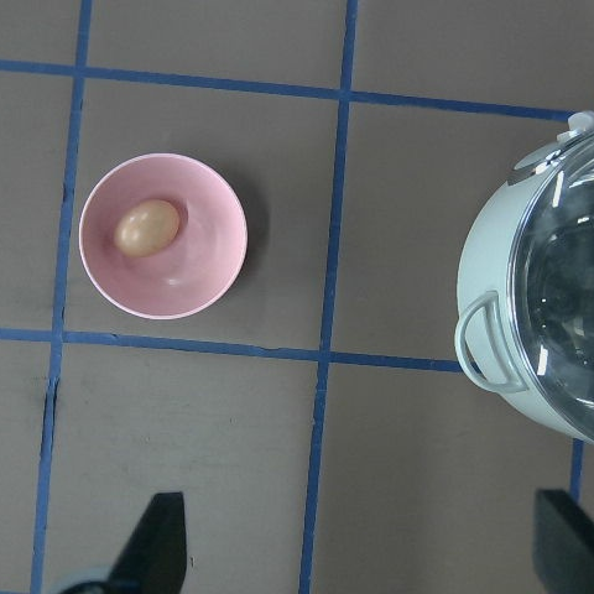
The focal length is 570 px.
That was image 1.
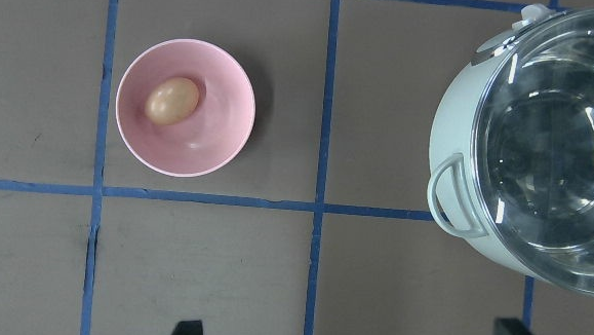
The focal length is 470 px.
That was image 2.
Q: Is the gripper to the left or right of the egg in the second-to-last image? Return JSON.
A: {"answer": "right"}
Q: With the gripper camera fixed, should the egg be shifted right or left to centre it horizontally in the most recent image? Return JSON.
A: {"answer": "right"}
